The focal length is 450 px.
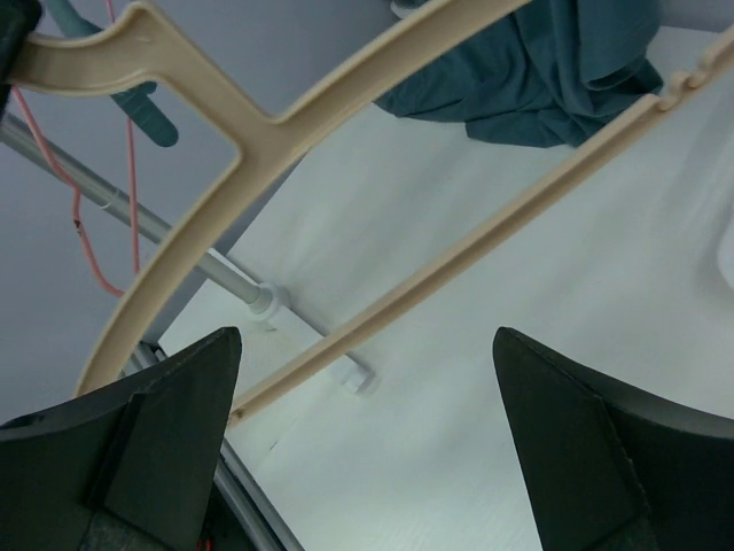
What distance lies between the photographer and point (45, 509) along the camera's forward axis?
0.061 meters

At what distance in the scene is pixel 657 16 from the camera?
324 millimetres

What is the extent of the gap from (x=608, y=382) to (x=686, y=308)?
0.370m

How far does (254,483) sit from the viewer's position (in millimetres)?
508

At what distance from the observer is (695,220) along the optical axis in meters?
0.414

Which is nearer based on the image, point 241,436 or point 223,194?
point 223,194

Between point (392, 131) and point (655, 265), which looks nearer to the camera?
point (655, 265)

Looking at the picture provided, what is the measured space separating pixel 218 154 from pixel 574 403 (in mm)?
653

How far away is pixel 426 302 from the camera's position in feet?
1.656

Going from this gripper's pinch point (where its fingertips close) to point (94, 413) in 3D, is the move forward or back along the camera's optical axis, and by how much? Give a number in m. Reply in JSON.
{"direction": "back", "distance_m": 0.071}

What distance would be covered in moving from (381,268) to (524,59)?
304 mm

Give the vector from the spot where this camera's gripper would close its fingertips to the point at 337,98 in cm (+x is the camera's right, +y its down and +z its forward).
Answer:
(-1.0, -8.3, 0.7)

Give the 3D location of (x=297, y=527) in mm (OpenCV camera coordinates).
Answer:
(-77, 258, 465)

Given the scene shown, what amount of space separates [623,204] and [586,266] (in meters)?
0.076

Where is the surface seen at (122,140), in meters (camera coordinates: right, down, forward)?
(-0.313, -0.175, 0.558)

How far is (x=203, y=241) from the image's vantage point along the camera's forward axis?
0.593 feet

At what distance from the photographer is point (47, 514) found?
62mm

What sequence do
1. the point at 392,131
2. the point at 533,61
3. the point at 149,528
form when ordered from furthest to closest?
the point at 392,131 → the point at 533,61 → the point at 149,528

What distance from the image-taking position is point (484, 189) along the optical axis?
0.530 meters

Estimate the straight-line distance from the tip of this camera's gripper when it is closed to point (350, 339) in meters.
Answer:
0.106

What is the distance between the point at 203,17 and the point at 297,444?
528 mm

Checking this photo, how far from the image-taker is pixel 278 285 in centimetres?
61.5

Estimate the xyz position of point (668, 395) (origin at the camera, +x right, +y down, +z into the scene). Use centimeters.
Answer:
(24.7, 9.6, 37.0)

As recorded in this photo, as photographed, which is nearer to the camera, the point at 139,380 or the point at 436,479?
the point at 139,380

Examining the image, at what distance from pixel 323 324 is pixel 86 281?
0.344 meters

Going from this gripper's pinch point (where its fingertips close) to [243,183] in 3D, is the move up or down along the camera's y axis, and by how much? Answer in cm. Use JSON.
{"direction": "up", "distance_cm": 5.6}

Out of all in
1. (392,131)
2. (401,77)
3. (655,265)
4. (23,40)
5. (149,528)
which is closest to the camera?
(149,528)
